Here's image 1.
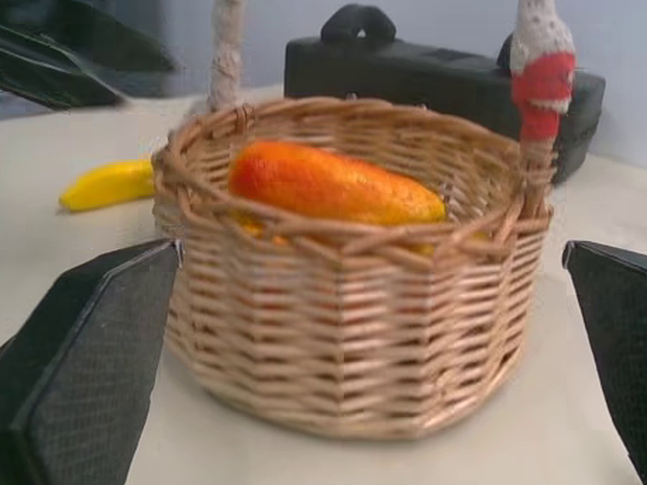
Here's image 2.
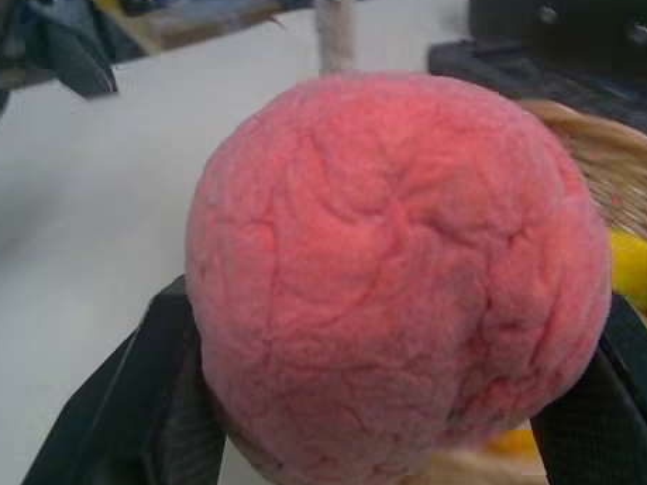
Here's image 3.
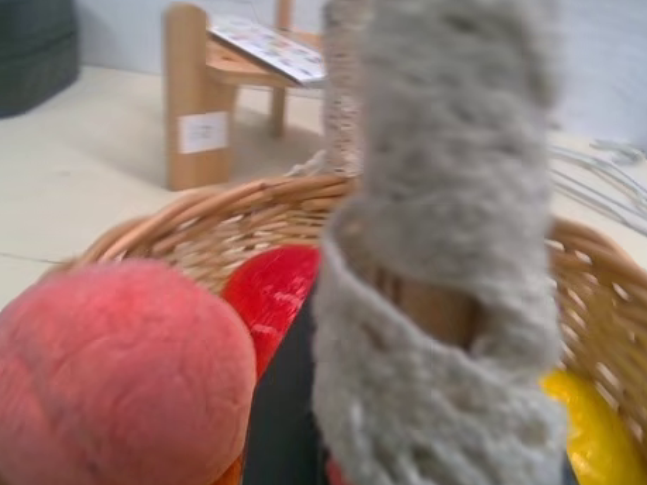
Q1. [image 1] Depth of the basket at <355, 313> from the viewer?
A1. Roughly 21.0 centimetres

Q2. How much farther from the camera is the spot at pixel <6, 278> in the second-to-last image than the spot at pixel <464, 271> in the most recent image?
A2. 31.3 centimetres

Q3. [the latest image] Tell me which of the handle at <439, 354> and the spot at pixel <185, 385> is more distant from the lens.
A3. The spot at pixel <185, 385>

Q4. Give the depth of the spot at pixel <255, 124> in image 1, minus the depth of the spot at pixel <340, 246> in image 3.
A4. 28.0 centimetres

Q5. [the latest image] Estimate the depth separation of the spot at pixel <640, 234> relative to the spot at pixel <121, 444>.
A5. Roughly 36.7 centimetres

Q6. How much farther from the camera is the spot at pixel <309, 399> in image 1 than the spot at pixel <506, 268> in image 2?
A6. 17.1 centimetres

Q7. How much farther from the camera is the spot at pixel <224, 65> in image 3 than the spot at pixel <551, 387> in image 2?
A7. 32.7 centimetres

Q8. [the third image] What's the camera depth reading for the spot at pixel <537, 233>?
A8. Roughly 5.5 centimetres

